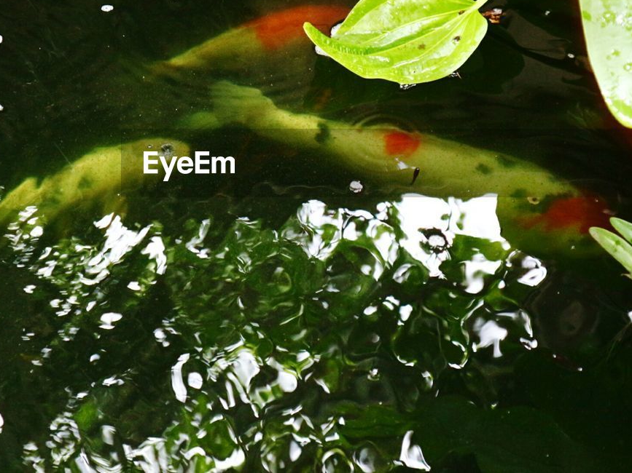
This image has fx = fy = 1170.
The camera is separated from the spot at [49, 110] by 107.1 cm.
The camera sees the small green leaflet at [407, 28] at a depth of 96.9 cm.
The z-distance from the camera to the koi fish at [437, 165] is 103.8 cm.
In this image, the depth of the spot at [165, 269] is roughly 99.8 cm.
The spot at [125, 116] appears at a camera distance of 107.3 cm.
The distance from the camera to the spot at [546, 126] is 105.6 cm.
